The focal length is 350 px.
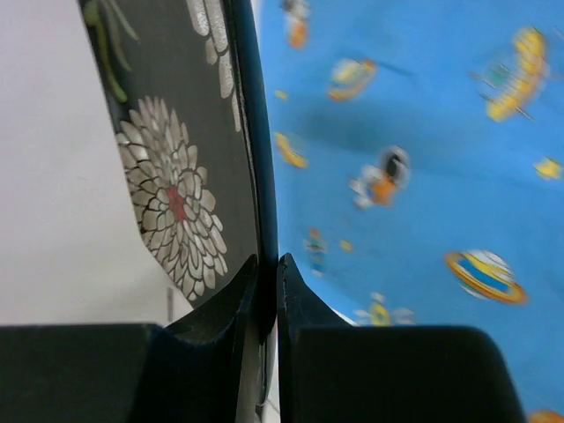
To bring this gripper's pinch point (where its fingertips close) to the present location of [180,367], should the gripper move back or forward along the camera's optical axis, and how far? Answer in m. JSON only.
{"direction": "back", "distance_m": 0.112}

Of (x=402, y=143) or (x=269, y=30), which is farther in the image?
(x=269, y=30)

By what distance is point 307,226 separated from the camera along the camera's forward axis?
410mm

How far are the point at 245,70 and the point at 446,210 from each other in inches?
8.54

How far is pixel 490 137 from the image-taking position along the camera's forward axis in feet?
0.79

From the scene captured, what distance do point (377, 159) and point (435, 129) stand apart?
60 mm

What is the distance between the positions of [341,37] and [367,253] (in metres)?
0.21

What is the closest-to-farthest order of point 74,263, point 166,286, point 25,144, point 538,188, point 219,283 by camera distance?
point 219,283 < point 538,188 < point 25,144 < point 74,263 < point 166,286

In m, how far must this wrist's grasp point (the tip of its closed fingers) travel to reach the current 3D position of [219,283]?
0.06

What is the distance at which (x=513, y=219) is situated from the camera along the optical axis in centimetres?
23.4

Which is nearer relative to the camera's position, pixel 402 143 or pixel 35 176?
pixel 402 143

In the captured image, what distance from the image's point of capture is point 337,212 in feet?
1.21

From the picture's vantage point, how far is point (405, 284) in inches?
12.17

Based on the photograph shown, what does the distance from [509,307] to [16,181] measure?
70.7 cm

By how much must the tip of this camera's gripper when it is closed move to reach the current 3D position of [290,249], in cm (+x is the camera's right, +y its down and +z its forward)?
(1.4, 2.6, 29.4)

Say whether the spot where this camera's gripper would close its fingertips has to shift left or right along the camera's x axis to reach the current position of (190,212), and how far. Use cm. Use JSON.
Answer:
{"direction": "left", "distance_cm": 4.8}

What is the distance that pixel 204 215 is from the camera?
18.5 cm

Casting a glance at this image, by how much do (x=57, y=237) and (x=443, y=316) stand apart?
2.163 ft

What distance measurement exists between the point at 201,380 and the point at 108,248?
74.4 centimetres

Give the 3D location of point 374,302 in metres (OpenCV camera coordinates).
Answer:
(0.089, 0.087, 0.340)

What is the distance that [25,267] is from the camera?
0.62 meters

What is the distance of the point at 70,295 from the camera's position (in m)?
0.69

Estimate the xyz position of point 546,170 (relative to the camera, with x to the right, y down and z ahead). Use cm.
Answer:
(16.5, -2.7, 21.6)

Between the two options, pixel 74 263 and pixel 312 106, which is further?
pixel 74 263

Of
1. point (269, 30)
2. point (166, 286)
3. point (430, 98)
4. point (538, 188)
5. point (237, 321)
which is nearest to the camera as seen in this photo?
point (237, 321)

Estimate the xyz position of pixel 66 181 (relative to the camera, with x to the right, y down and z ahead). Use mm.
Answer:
(-392, -58, 623)

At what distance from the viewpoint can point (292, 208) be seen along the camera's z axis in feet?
1.41
